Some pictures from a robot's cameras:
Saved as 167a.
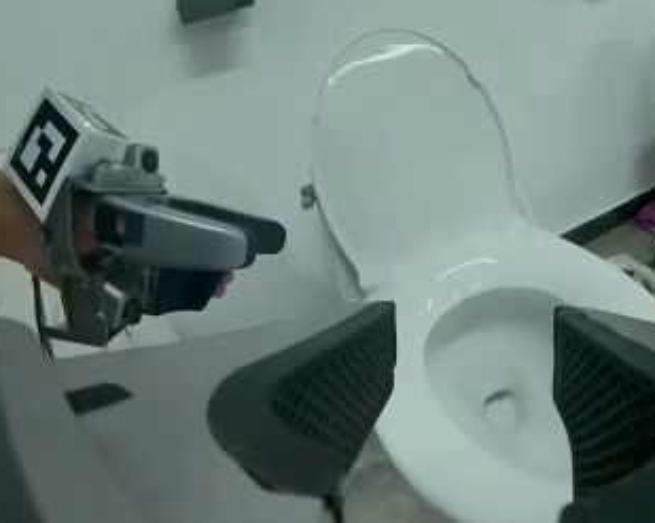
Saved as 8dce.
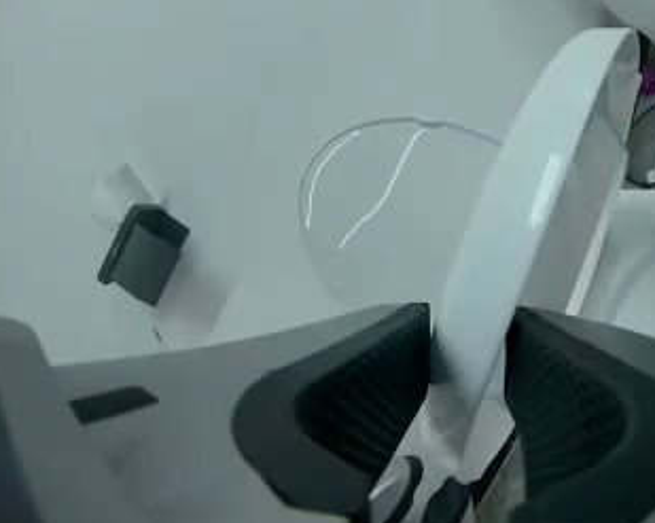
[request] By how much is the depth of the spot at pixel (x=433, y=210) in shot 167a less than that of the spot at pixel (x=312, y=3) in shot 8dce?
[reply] 5.8 inches
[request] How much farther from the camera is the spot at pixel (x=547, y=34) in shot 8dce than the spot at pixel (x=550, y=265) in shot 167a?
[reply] 9.9 inches
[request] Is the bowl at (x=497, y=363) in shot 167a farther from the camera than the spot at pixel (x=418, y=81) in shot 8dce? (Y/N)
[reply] N
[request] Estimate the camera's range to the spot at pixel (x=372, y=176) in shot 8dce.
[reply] 19.2 inches
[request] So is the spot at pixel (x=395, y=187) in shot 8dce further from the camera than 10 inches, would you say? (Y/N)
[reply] Y
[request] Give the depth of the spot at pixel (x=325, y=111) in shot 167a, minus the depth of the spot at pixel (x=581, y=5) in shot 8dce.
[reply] -4.2 inches
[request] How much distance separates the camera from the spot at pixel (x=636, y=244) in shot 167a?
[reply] 30.3 inches
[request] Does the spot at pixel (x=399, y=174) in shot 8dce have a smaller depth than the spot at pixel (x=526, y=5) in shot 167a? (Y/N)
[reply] Y
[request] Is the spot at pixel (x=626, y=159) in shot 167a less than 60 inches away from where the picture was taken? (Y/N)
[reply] Y
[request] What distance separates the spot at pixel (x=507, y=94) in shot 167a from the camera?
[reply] 28.5 inches
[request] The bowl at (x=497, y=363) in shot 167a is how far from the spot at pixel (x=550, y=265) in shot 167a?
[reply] 8.4 inches
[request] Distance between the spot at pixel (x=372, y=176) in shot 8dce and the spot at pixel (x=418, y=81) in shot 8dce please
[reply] 16.7 inches
